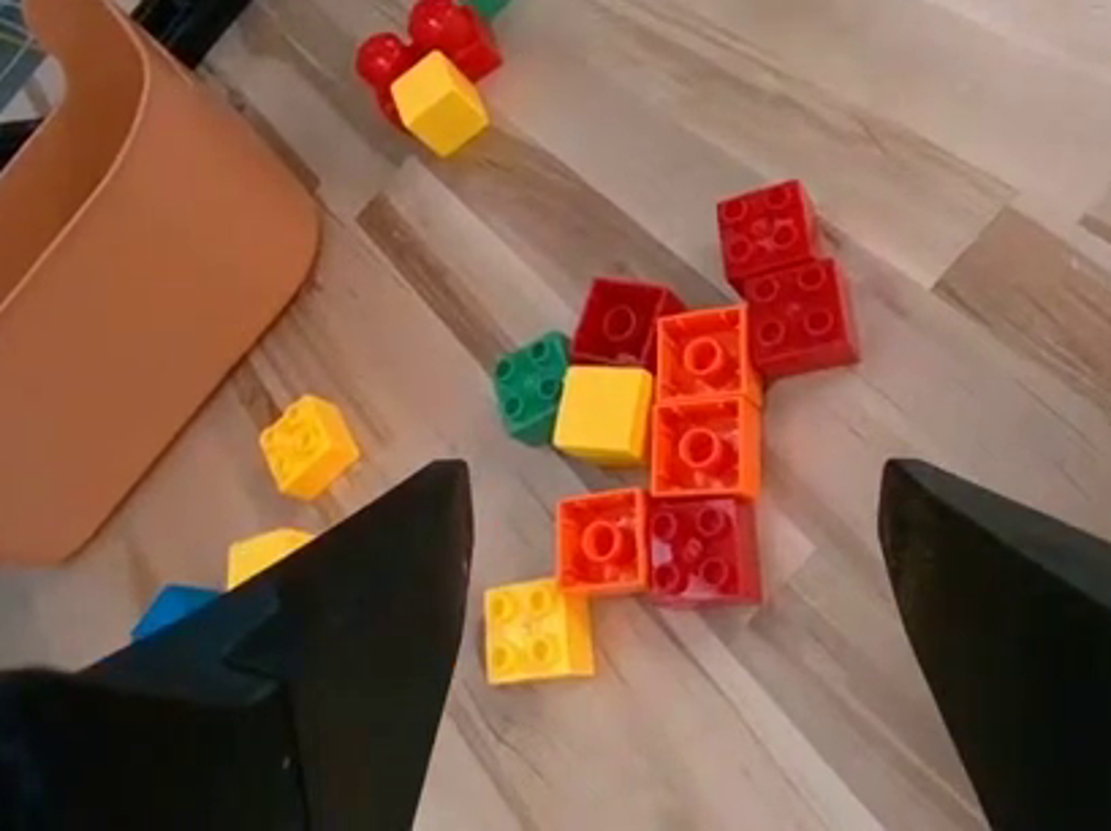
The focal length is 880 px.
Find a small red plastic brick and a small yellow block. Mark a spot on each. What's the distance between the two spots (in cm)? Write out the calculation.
Small red plastic brick: pixel (799, 310), depth ≈ 29.4 cm
Small yellow block: pixel (536, 615), depth ≈ 29.6 cm
Offset across the image ≈ 13.5 cm
Depth offset = 29.6 − 29.4 = 0.2 cm
Distance = √(offset across the image² + depth offset²) = √(13.5² + 0.2²) = 13.5 cm
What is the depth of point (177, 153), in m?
0.36
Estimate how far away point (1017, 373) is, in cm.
27.2
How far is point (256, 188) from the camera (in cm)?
39.9
